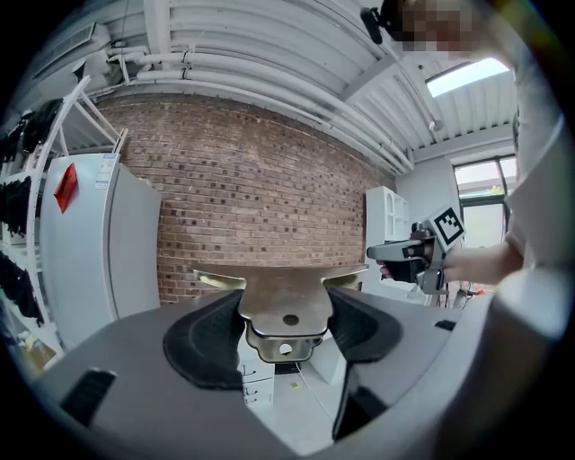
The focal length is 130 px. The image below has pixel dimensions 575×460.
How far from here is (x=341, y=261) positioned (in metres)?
1.511

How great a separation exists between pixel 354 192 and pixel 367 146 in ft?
2.525

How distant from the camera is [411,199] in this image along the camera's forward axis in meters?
2.041

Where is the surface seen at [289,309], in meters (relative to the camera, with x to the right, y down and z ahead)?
(0.002, 0.047, 0.071)

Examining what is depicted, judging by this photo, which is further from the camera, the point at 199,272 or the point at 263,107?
the point at 263,107

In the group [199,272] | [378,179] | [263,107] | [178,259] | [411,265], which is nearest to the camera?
[199,272]

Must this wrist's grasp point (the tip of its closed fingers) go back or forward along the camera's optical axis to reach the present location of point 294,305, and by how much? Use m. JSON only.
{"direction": "back", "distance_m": 0.037}

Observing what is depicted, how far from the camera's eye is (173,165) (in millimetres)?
800

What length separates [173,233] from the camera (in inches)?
31.82

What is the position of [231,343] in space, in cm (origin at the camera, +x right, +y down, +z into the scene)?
(-3.5, 7.4, 6.7)

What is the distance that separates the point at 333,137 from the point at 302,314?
6.657ft

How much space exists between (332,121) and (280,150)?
740mm

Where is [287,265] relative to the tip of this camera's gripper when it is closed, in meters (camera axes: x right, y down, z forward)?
(-0.006, 0.296, 1.086)

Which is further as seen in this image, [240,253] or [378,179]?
[378,179]

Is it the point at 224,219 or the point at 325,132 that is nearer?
the point at 224,219

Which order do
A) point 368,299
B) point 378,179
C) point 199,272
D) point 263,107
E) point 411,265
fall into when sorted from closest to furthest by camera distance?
1. point 368,299
2. point 199,272
3. point 411,265
4. point 263,107
5. point 378,179

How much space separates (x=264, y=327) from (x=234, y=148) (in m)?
1.260

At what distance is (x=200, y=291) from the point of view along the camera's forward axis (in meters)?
0.871

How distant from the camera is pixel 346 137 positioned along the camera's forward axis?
60.26 inches

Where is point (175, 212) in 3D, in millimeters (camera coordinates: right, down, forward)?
(-802, -104, 817)

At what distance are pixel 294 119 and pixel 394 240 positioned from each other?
1.968m

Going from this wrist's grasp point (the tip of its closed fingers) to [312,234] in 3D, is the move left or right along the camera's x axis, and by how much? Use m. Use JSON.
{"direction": "right", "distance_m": 0.243}

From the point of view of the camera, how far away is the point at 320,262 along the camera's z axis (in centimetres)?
136.5

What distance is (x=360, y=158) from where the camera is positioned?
180.6cm

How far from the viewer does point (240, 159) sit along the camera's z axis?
3.382ft

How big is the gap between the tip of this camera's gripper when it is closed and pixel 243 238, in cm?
99.1

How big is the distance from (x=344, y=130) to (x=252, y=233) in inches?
63.67
